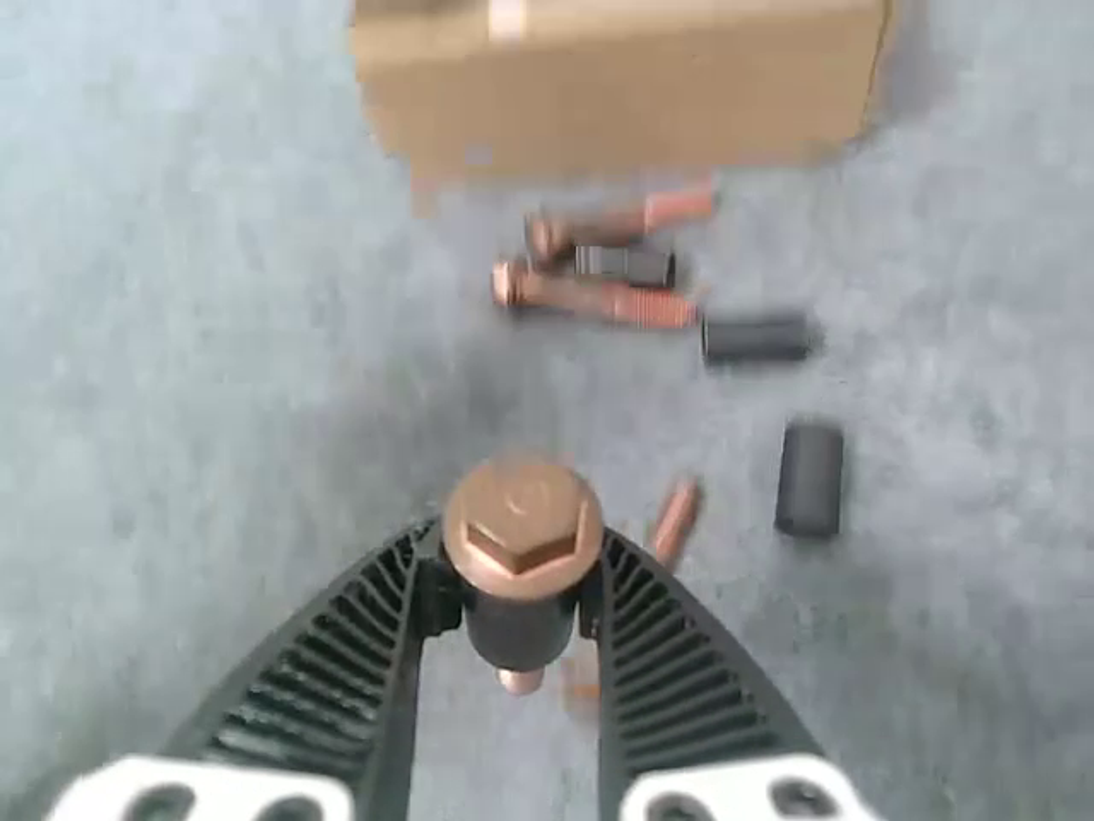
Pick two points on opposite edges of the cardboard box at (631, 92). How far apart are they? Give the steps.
Actual span ≈ 17.8 cm
Opposite edges: (364, 92), (870, 92)
Span in pixels = 870 − 364 = 506 px
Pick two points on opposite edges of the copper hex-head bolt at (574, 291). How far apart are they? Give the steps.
Actual span ≈ 7.8 cm
Opposite edges: (493, 280), (697, 310)
Span in pixels = √((697 − 493)² + (310 − 280)²) = 206 px
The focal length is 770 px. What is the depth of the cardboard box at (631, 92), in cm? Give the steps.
Distance = focal length × actual span ÷ span in pixels = 770 × 17.8 ÷ 506 = 27.1 cm
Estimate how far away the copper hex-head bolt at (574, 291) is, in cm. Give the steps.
Distance = focal length × actual span ÷ span in pixels = 770 × 7.8 ÷ 206 = 29.2 cm
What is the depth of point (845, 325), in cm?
27.5
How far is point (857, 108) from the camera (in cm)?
26.7
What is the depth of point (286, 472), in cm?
28.7
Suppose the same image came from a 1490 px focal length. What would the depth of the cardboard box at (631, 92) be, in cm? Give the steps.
Distance = focal length × actual span ÷ span in pixels = 1490 × 17.8 ÷ 506 = 52.4 cm
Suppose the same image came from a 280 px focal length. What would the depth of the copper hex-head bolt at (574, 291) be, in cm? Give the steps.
Distance = focal length × actual span ÷ span in pixels = 280 × 7.8 ÷ 206 = 10.6 cm
